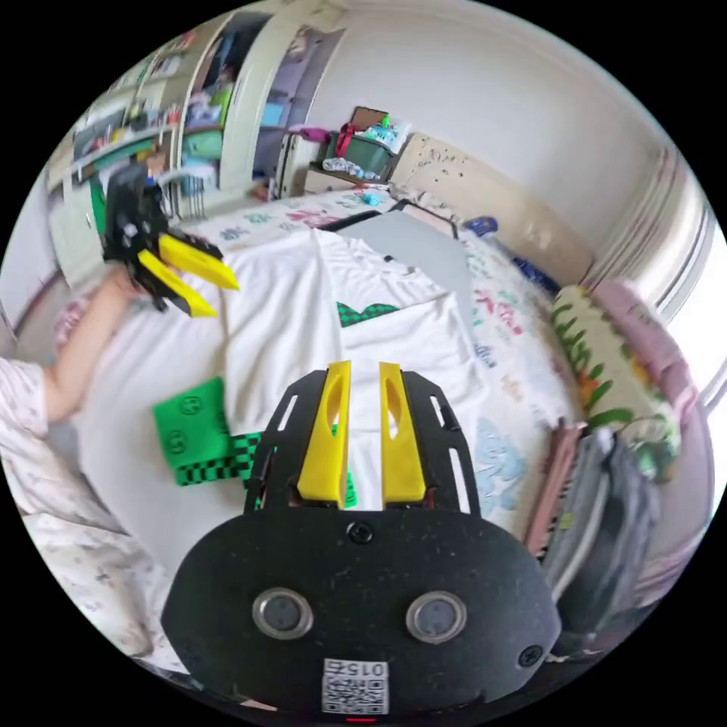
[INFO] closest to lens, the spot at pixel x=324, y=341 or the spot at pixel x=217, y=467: the spot at pixel x=217, y=467
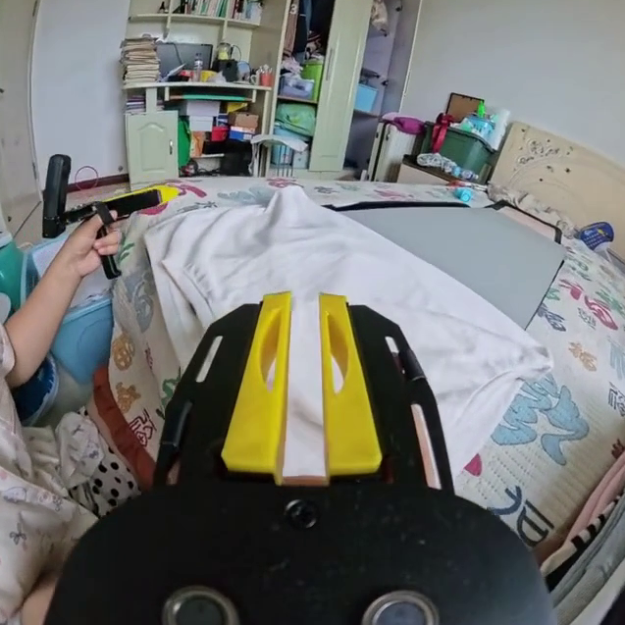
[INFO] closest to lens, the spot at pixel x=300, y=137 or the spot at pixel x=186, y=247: the spot at pixel x=186, y=247
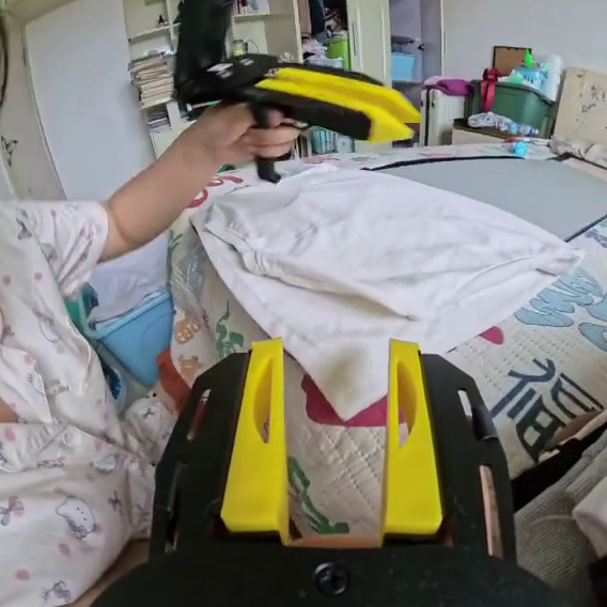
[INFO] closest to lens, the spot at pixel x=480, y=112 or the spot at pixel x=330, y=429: the spot at pixel x=330, y=429
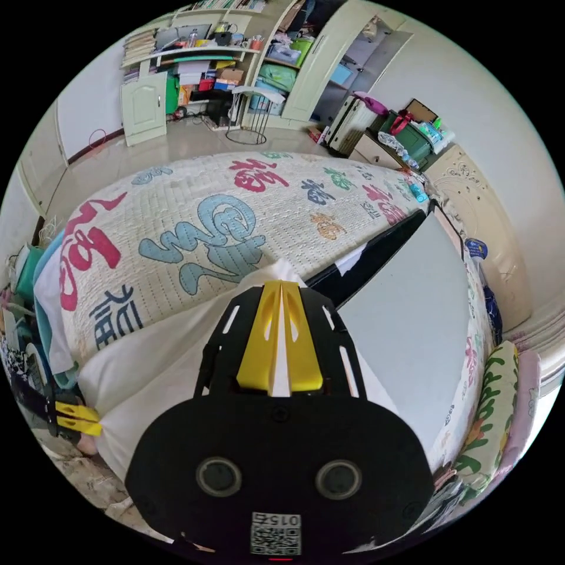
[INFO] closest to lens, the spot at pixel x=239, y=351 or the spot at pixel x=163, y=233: the spot at pixel x=239, y=351
